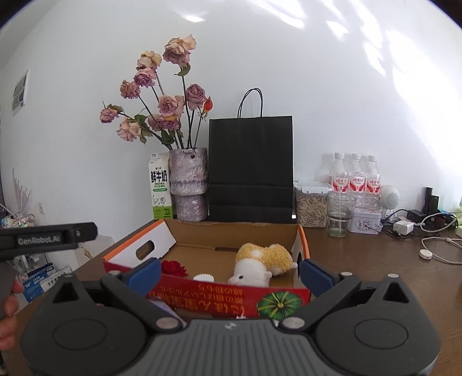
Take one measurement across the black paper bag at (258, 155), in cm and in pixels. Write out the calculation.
Real size ≈ 24.7 cm
Endpoints: (208, 155), (292, 155)
Apparent size = 292 - 208 = 84 px
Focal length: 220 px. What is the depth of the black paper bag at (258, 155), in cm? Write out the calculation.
Depth = focal length * real size / apparent size = 220 * 24.7 / 84 = 64.7 cm
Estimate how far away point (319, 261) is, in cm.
43.2
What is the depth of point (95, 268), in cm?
41.0
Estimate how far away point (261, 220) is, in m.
0.639
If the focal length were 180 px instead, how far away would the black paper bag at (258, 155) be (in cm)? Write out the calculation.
Depth = focal length * real size / apparent size = 180 * 24.7 / 84 = 52.9 cm
